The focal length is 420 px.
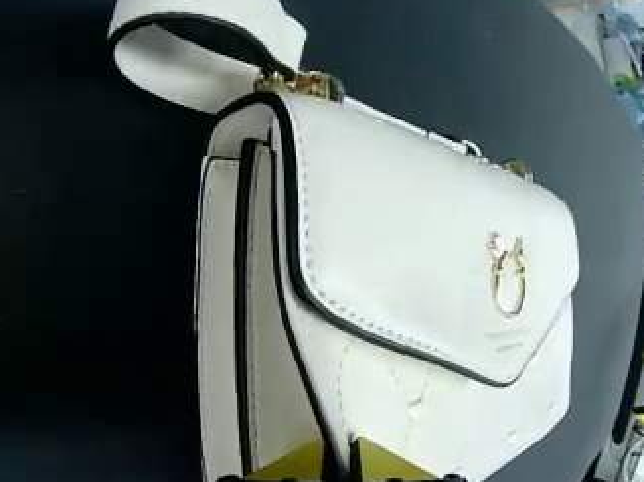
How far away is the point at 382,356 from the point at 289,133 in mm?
62

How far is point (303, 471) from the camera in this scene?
84 mm

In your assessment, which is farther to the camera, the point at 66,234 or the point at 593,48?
the point at 593,48

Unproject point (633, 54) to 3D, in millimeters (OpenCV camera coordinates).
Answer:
(2985, -1978, 2975)

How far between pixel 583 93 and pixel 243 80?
418 mm

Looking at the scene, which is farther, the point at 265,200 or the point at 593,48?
the point at 593,48

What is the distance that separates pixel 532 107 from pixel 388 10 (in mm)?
166

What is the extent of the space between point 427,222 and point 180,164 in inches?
3.13

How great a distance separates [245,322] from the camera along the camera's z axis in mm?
105

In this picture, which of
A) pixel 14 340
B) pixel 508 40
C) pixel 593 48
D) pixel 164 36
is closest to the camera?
pixel 14 340

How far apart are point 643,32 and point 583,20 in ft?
3.091

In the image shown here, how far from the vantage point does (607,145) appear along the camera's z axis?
1.469 ft

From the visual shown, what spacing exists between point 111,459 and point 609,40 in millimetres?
4606

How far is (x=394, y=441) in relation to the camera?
0.362ft

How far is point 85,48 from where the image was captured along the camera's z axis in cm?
10.7

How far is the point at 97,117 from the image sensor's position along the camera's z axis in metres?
0.112

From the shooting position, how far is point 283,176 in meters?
0.094

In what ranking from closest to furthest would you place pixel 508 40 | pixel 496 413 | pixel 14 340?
pixel 14 340 < pixel 496 413 < pixel 508 40

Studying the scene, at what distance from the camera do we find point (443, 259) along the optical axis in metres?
0.117

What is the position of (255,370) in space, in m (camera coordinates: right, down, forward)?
(-0.017, 0.033, 0.103)

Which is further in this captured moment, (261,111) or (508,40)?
(508,40)

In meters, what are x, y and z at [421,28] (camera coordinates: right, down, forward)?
(0.052, -0.118, 0.204)

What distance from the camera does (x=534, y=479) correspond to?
1.229ft
